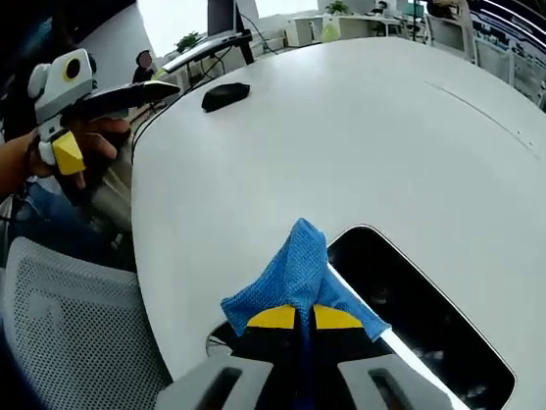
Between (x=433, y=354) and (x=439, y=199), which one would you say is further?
(x=439, y=199)

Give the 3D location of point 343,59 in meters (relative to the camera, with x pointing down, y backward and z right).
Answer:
(-0.393, -0.427, 0.176)

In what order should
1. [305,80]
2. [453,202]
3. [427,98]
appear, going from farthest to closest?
[305,80], [427,98], [453,202]

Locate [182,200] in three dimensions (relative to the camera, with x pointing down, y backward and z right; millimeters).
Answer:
(-6, -227, -106)

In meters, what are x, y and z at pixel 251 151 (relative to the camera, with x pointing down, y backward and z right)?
(-0.065, -0.246, -0.027)

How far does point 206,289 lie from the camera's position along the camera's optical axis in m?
0.154

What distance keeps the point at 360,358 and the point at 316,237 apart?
69 mm

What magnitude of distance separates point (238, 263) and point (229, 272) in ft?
0.034

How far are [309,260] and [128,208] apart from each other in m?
0.815

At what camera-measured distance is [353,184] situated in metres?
0.179

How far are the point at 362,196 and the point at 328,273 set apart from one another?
8.9 centimetres

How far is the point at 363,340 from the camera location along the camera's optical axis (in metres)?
0.063

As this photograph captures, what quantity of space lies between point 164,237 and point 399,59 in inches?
27.62

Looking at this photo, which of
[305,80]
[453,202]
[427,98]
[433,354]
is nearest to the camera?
[433,354]

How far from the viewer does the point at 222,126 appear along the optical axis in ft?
1.018

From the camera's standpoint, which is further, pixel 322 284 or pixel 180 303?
pixel 180 303

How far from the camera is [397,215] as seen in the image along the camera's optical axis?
150 mm

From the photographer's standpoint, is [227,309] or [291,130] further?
[291,130]

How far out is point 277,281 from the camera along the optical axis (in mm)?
111

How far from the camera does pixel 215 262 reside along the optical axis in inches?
6.60

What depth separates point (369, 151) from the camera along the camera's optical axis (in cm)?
20.0

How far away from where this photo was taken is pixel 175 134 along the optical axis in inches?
13.75

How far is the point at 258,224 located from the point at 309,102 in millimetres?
221
